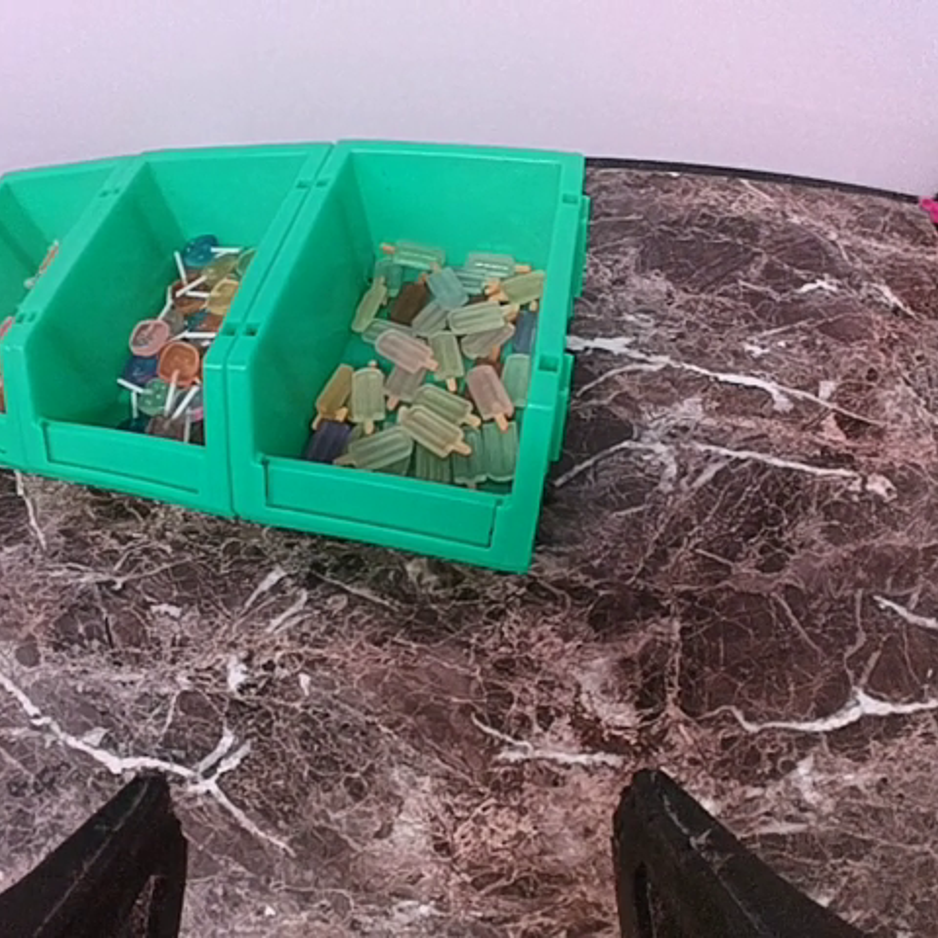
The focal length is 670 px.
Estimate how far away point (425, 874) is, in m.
0.220
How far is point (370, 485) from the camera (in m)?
0.251
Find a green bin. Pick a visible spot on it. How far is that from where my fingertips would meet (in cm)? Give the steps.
Where the fingertips would meet: at (398, 810), depth: about 9.4 cm
Green bin: at (516, 204), depth: about 30.0 cm
Forward = object depth - fingertip depth = 30.0 - 9.4 = 20.6 cm
Right of the fingertips: about 5.7 cm
Down from the fingertips: about -17.9 cm
Distance = sqrt(forward^2 + right^2 + down^2) = sqrt(20.6^2 + 5.7^2 + (-17.9)^2) = 27.9 cm
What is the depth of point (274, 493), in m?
0.263
